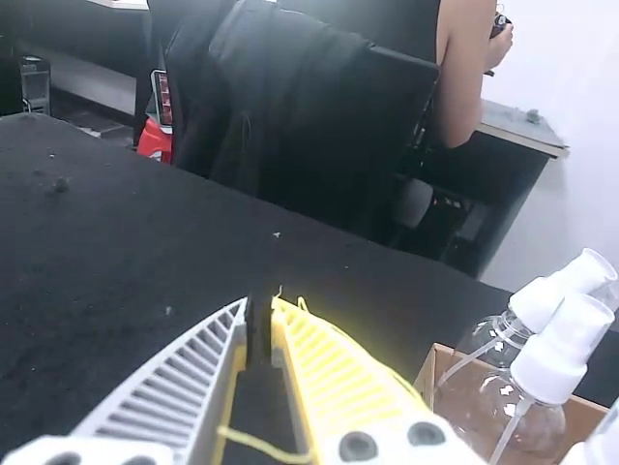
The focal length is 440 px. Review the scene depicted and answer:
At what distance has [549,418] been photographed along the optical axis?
193 millimetres

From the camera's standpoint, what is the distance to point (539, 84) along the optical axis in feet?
4.54

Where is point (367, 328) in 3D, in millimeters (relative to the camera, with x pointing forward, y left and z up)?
(412, -66, -97)

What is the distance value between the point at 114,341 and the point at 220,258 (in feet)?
0.47

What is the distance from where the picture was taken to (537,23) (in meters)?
1.35

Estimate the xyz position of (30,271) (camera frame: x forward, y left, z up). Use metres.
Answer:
(0.366, 0.222, -0.038)

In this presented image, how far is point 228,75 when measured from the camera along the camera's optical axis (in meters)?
0.67

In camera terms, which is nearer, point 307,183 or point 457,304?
point 457,304

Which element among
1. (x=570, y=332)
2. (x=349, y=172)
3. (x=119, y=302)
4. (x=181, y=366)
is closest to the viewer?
(x=181, y=366)

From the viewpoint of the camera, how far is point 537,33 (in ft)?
4.46

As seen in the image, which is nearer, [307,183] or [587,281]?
[587,281]

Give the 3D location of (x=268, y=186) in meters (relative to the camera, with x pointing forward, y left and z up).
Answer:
(0.731, 0.047, 0.066)

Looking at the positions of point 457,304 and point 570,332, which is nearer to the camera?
point 570,332

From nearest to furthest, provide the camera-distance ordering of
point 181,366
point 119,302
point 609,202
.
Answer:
point 181,366
point 119,302
point 609,202

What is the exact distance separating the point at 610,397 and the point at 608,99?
3.957 ft

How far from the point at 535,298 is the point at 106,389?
26.5 cm

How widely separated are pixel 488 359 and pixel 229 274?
0.26 metres

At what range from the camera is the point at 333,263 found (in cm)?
49.3

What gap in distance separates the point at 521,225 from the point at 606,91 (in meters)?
0.46

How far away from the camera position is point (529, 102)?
4.615 feet

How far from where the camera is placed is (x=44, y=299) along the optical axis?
34.4 centimetres

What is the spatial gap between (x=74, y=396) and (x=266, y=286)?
0.19 metres

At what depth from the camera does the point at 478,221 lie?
1432 mm
